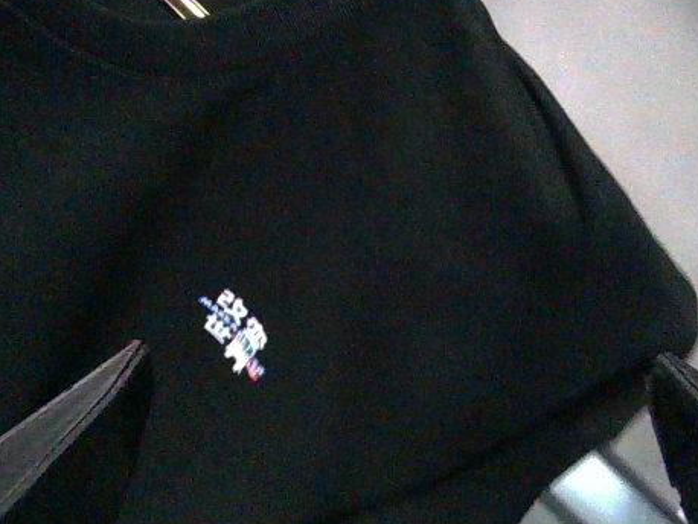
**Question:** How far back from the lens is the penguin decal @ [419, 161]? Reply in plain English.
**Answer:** The camera can't see the penguin decal from here.

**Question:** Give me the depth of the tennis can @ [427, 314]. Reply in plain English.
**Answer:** I don't see the tennis can anywhere in the frame.

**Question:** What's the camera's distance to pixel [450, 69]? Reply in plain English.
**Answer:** 7.2 in, roughly.

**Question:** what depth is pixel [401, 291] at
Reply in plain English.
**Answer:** About 8.7 in from the camera.

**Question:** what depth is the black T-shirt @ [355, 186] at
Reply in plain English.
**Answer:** 8.3 in, roughly.

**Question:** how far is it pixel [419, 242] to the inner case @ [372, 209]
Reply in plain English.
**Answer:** I can't find the inner case in this picture.

